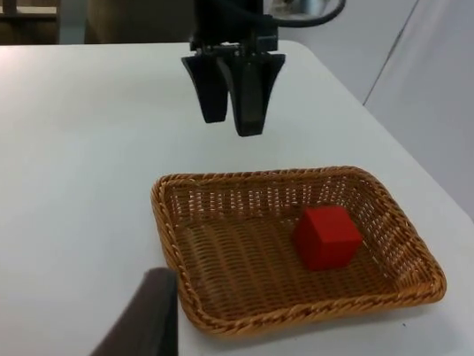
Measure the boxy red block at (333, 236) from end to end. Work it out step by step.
Real size ≈ 7.4 cm
Edges: (294, 241), (360, 233)
Size in the image = sqrt((360 - 294)^2 + (241 - 233)^2) = 66 px
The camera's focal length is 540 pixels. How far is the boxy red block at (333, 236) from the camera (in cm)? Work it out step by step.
Distance from the camera = focal length * real size / size in the image = 540 * 7.4 / 66 = 60.5 cm
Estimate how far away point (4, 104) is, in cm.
73.0
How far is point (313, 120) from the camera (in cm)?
86.3
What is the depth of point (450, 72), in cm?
76.7
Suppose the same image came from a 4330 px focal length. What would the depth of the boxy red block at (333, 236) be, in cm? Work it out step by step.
Distance from the camera = focal length * real size / size in the image = 4330 * 7.4 / 66 = 485.5 cm
